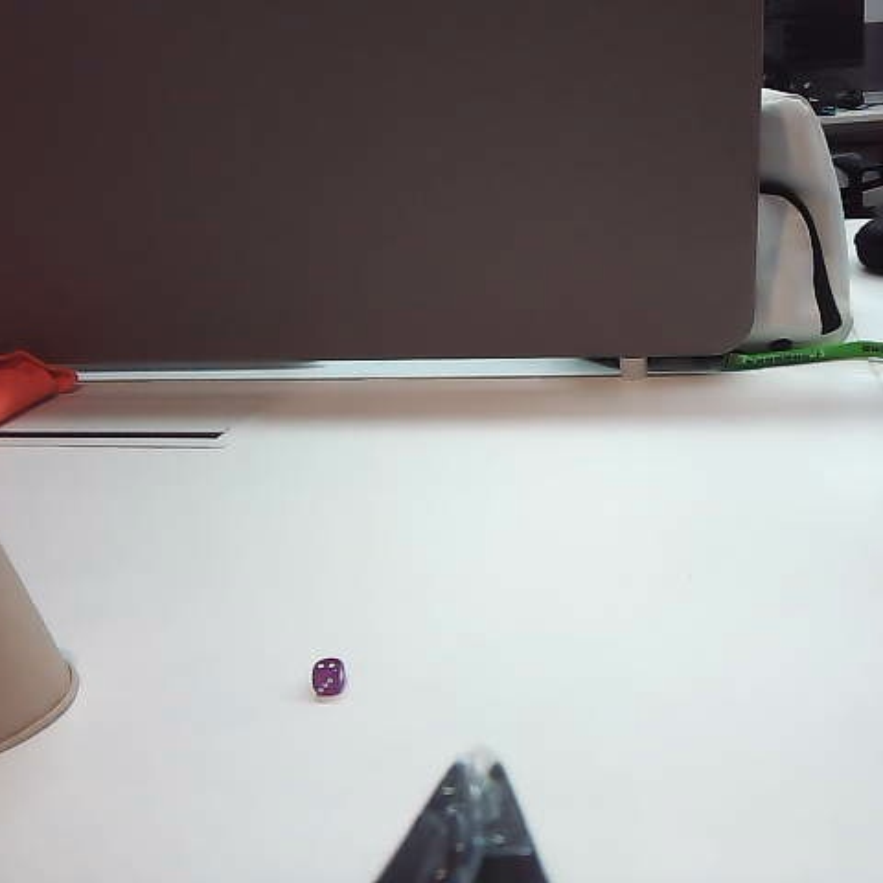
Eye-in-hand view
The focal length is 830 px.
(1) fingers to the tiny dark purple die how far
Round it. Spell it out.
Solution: Thirty centimetres.
